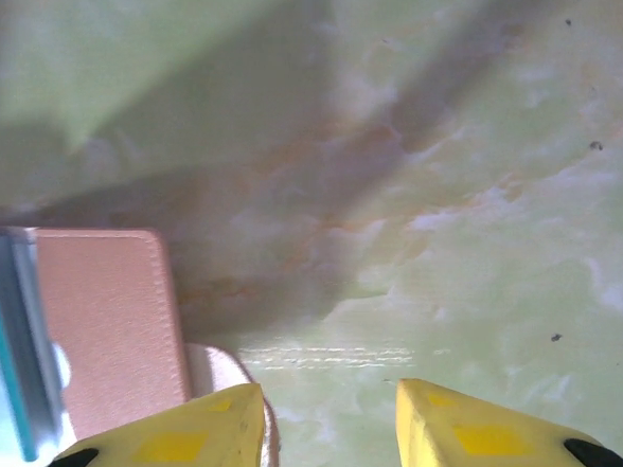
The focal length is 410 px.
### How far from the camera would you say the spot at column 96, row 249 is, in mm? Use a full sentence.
Measured from the camera, the spot at column 96, row 249 is 148 mm away.

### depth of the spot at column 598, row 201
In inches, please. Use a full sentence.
Along the camera's viewing axis, the spot at column 598, row 201 is 5.6 in out.

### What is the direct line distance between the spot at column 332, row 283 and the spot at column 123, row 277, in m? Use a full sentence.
The spot at column 332, row 283 and the spot at column 123, row 277 are 0.076 m apart.

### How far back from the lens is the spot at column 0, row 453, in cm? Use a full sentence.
In camera coordinates, the spot at column 0, row 453 has a depth of 16.9 cm.

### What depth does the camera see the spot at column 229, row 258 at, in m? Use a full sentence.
The spot at column 229, row 258 is at a depth of 0.159 m.

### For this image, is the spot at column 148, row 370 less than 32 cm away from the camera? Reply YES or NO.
YES

